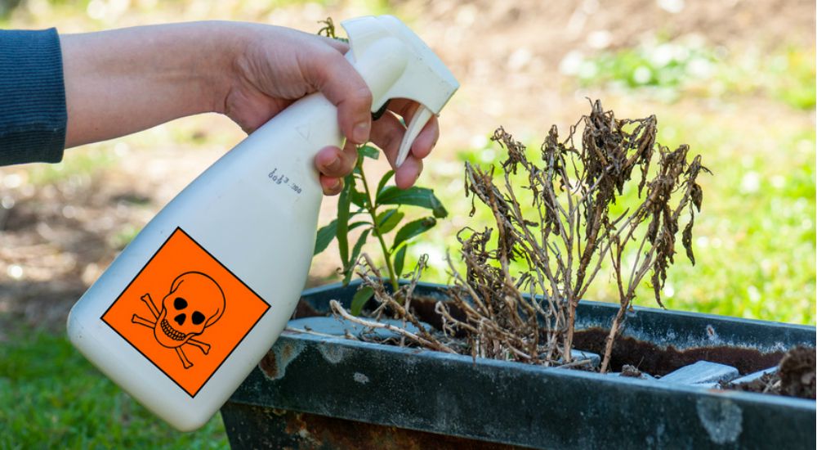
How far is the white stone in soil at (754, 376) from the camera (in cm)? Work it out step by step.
Edges: (730, 382), (778, 367)
Actual span ~ 2.7 cm
Apparent span = sqrt((778 - 730)**2 + (382 - 367)**2) = 50 px
Focal length ~ 1900 px
Distance from the camera = focal length * actual span / apparent span = 1900 * 2.7 / 50 = 102.6 cm
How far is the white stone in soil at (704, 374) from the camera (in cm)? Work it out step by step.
Edges: (662, 376), (738, 376)
Actual span ~ 4.2 cm
Apparent span = 738 - 662 = 76 px
Distance from the camera = focal length * actual span / apparent span = 1900 * 4.2 / 76 = 105.0 cm
